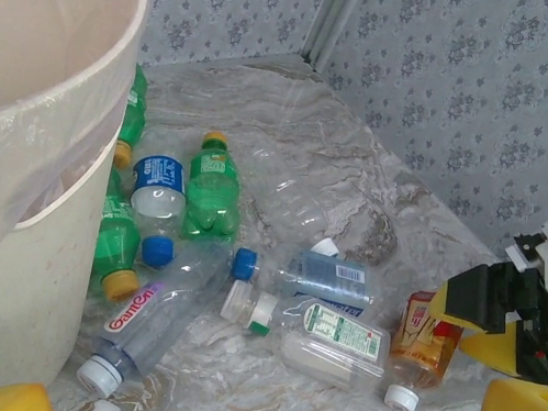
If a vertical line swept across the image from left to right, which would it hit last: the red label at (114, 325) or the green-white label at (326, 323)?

The green-white label

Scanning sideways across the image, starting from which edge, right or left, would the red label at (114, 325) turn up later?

Right

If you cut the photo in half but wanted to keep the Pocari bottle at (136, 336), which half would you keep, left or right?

Left

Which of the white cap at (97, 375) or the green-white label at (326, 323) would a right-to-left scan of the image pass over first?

The green-white label

